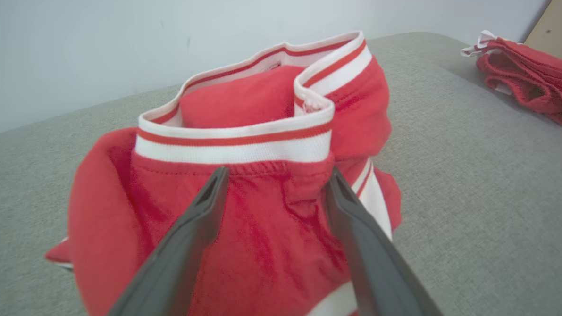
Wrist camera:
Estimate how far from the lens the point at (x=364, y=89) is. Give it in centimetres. 12 cm or so.
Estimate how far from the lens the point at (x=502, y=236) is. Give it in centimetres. 16 cm or so.
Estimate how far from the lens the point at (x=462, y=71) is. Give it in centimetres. 31 cm or so.
